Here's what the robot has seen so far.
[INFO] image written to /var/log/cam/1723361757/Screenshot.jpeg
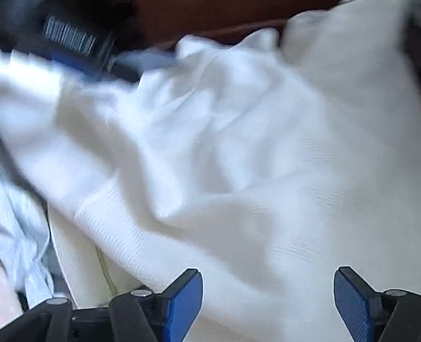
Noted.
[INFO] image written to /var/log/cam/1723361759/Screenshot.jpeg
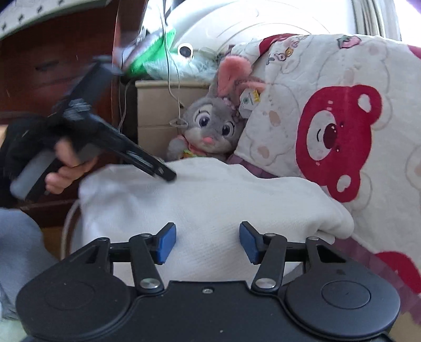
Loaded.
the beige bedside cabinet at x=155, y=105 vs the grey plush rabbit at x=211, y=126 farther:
The beige bedside cabinet
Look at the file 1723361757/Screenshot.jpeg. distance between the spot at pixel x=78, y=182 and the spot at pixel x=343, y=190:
18.9 cm
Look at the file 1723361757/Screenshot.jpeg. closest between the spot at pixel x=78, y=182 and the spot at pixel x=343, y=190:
The spot at pixel x=343, y=190
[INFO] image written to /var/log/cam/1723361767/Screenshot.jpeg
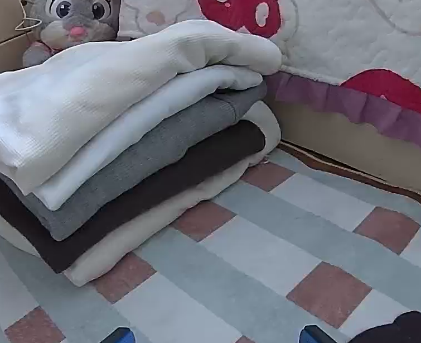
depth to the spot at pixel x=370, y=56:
50.2 cm
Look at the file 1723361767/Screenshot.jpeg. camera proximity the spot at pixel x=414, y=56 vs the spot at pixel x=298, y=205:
The spot at pixel x=414, y=56
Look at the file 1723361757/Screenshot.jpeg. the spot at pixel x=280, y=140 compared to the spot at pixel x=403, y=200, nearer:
The spot at pixel x=403, y=200
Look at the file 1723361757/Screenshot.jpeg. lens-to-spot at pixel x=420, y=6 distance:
29.2 cm
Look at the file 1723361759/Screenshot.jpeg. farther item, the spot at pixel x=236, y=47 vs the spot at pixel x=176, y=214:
The spot at pixel x=236, y=47
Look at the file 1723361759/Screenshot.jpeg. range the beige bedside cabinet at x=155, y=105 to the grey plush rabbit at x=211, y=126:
24.7 cm
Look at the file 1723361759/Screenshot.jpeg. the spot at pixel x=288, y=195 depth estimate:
22.4 cm
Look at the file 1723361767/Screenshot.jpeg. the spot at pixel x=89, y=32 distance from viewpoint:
78.8 cm
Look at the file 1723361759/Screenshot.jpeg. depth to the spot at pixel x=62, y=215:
45.4 cm
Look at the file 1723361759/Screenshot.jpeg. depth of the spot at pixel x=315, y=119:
37.8 cm
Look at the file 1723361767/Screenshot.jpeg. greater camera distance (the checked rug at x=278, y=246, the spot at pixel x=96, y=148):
The checked rug at x=278, y=246
